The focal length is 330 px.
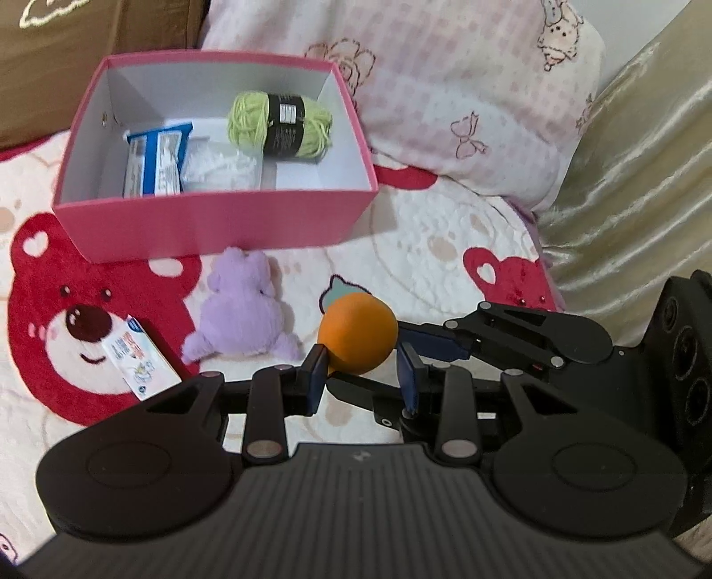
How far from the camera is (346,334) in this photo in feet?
0.47

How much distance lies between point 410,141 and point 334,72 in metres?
0.15

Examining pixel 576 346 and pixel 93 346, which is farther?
pixel 93 346

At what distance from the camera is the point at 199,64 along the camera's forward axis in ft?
0.94

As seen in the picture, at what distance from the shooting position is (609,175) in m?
0.60

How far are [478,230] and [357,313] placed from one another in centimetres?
38.9

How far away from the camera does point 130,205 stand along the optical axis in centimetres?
20.5

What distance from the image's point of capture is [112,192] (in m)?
0.28

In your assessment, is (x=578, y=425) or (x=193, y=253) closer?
(x=578, y=425)

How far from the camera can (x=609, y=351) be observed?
14.1 cm

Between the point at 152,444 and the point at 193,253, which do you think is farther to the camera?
the point at 193,253

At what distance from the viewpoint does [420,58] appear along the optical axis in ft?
1.13

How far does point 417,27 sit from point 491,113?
170 mm

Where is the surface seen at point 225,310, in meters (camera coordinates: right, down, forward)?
(-0.121, 0.028, 0.287)

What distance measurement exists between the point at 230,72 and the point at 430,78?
0.25 m

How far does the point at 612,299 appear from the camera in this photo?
591 millimetres

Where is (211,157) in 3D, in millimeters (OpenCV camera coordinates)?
(-165, -136, 328)

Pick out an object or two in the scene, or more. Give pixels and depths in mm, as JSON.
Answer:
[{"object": "purple plush toy", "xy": [243, 312], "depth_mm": 290}, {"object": "green yarn ball", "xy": [278, 123], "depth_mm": 336}, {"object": "small white packet", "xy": [140, 359], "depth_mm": 244}, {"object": "orange ball", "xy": [357, 332], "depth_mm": 144}, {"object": "pink box", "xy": [214, 223], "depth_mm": 269}, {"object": "blanket", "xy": [445, 250], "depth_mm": 446}]
